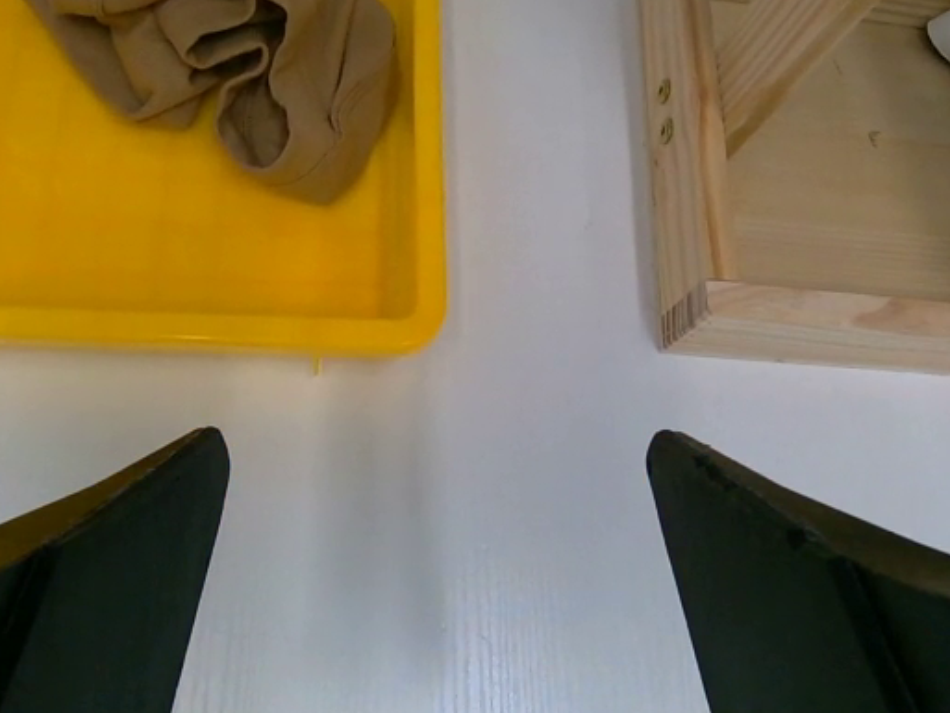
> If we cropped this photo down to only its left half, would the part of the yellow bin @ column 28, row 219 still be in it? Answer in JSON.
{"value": "yes"}
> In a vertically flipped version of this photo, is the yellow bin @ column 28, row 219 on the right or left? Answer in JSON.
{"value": "left"}
